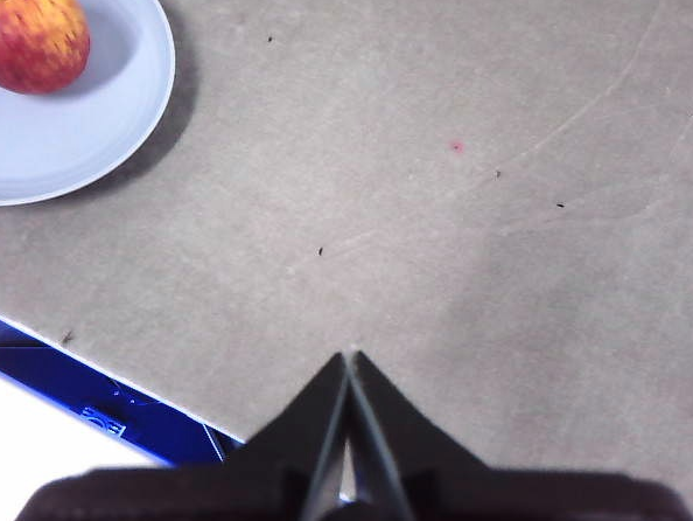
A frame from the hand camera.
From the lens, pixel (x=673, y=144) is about 43.2 centimeters away.
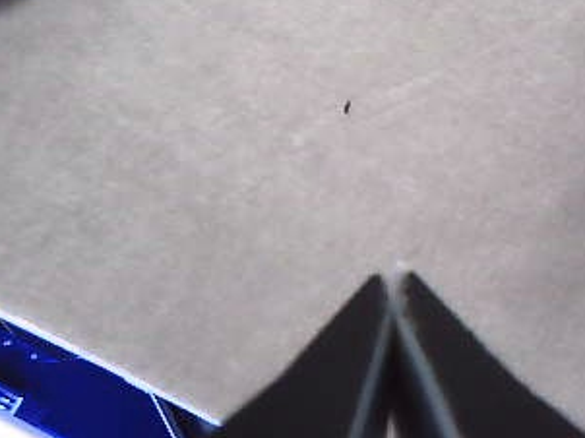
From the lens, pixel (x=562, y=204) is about 35.8 centimeters away.
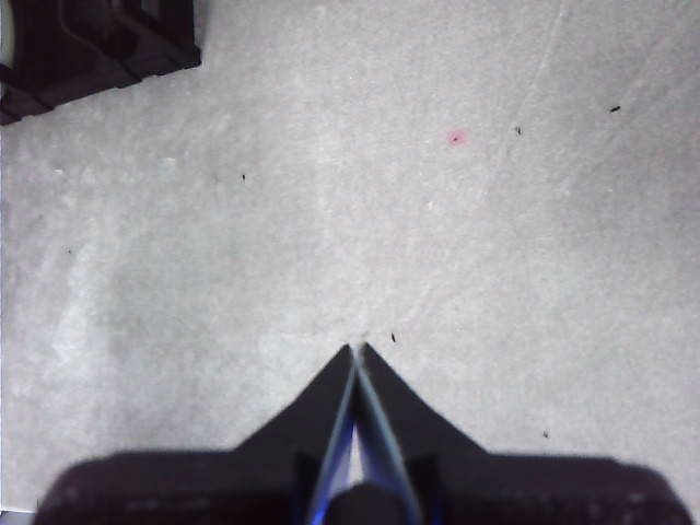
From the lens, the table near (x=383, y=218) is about 33.0 centimeters away.
